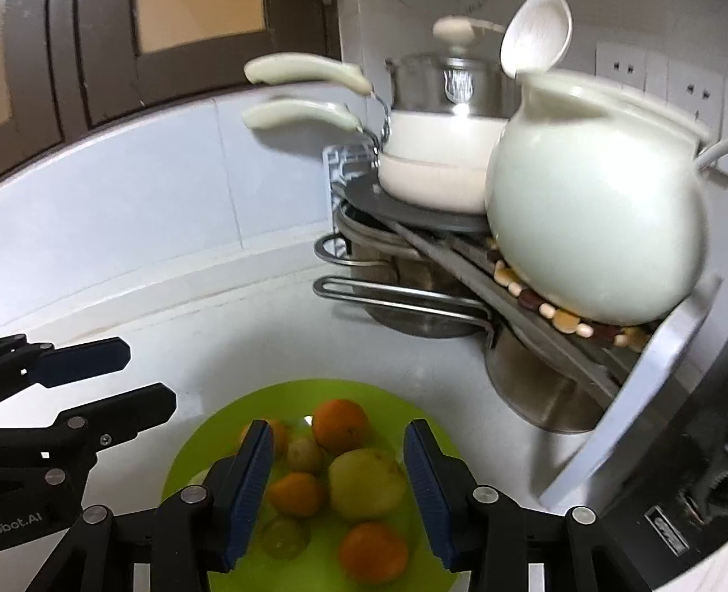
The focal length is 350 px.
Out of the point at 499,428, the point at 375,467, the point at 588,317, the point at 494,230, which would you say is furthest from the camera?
the point at 499,428

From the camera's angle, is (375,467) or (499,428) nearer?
(375,467)

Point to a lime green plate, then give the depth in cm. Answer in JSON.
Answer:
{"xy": [198, 454], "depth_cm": 22.5}

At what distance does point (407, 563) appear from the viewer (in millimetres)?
167

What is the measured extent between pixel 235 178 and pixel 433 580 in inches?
17.40

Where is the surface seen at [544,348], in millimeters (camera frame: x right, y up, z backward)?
(102, -27, -177)

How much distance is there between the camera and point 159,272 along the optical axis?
398 mm

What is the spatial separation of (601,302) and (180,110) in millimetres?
430

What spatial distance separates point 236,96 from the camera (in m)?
0.35

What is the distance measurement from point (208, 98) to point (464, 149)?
0.32 m

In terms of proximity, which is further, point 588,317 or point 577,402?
point 577,402

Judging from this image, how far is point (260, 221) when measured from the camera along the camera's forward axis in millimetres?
438

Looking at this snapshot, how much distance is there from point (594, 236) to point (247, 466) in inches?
6.64

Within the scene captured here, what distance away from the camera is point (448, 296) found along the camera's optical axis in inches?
11.97

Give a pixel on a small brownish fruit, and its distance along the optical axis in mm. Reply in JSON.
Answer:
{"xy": [306, 454], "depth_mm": 219}

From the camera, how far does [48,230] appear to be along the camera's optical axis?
30.0cm

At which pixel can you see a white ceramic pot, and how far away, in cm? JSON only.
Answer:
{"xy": [594, 200], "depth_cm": 13.2}

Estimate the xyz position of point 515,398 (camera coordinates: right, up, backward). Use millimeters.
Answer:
(131, -85, -271)

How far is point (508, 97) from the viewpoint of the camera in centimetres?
24.9

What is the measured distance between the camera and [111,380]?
12.11 inches
